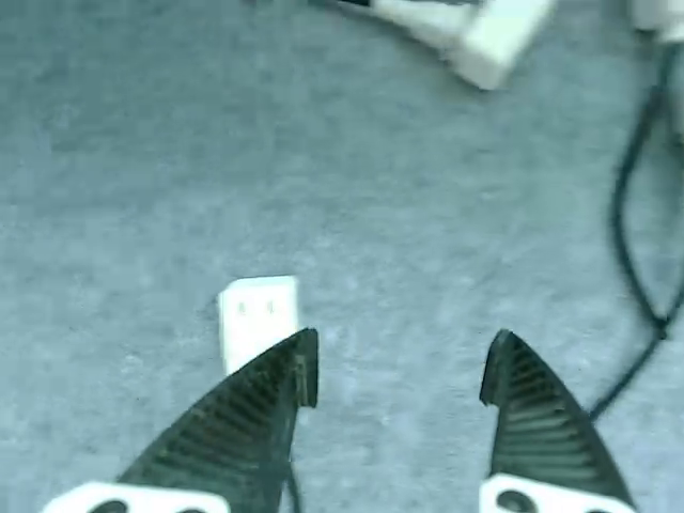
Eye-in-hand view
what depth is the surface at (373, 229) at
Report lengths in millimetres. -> around 214mm
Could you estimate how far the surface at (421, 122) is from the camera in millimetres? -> around 208mm
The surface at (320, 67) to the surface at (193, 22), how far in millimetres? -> around 59mm
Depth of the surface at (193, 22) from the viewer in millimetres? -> around 211mm
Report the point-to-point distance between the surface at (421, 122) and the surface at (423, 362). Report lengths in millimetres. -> around 107mm
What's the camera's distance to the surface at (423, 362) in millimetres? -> around 219mm
